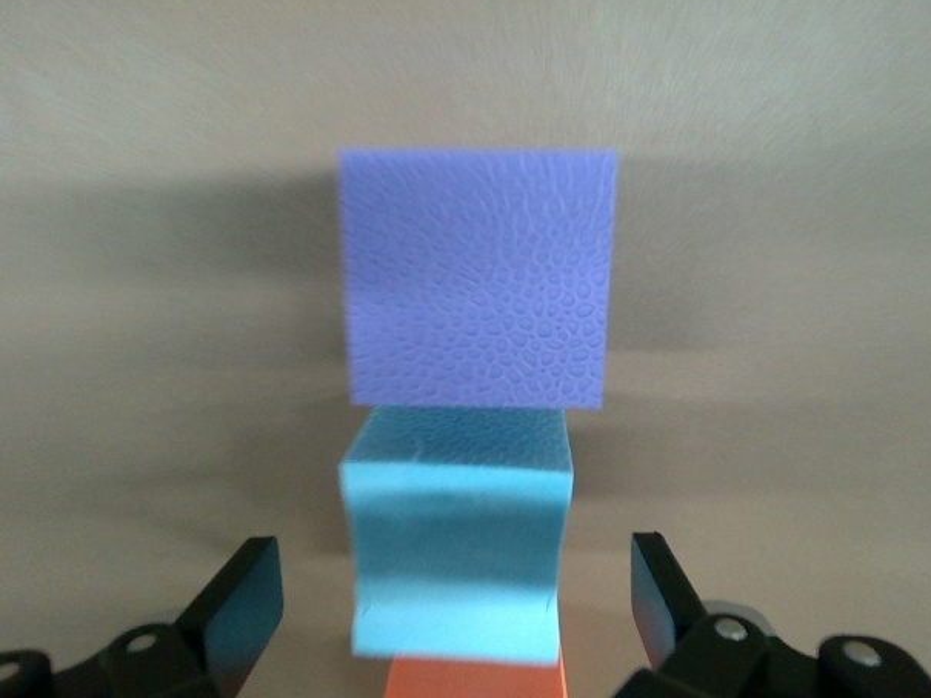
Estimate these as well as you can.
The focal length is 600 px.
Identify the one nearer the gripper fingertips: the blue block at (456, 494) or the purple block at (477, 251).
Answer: The blue block
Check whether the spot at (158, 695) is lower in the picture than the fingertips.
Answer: Yes
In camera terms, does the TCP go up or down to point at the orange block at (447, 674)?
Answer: Down
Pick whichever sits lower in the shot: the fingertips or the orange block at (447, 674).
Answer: The orange block at (447, 674)
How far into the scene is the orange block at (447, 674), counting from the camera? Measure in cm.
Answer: 21 cm
